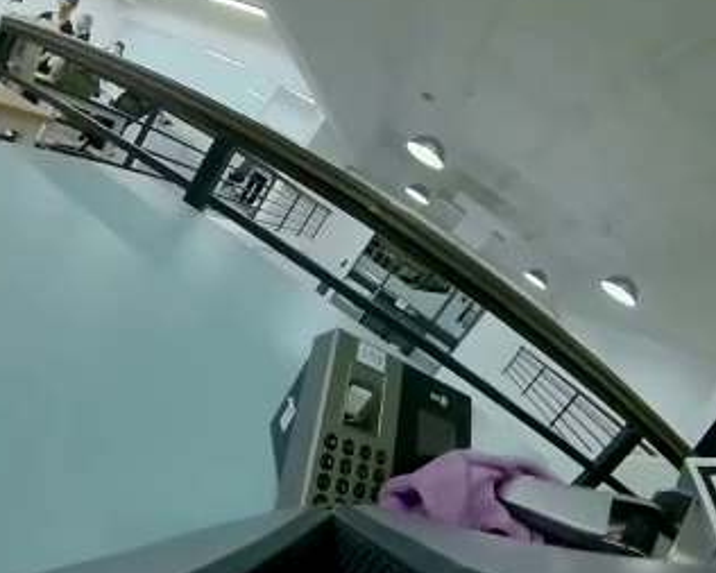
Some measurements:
3D distance between pixel (112, 123) and pixel (37, 189)	2660 millimetres
pixel (495, 75) ↔ pixel (402, 130) distance	2170 millimetres
pixel (495, 75) distance from viewpoint	3424 millimetres
pixel (55, 329) vs pixel (37, 189) nearer	pixel (55, 329)
pixel (112, 123) distance from lens	2225 millimetres
shallower of pixel (28, 263) and pixel (402, 130)	pixel (28, 263)
pixel (96, 238) depth value	347 millimetres
